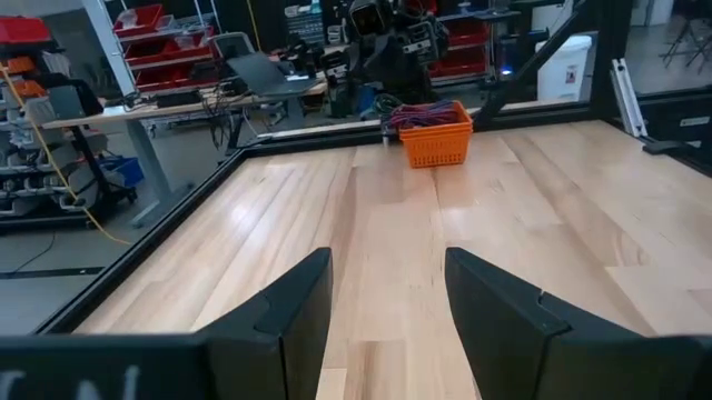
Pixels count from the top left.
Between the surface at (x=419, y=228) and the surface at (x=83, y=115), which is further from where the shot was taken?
the surface at (x=83, y=115)

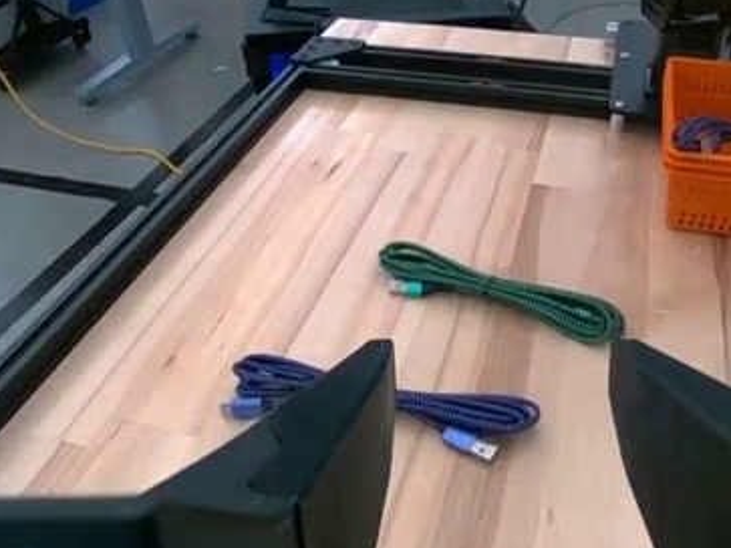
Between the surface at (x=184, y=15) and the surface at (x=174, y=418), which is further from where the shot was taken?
the surface at (x=184, y=15)

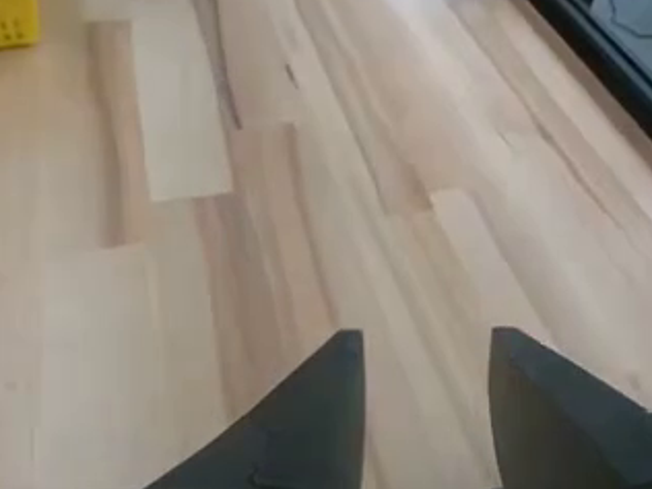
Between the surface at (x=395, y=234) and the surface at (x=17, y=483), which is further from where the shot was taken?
the surface at (x=395, y=234)

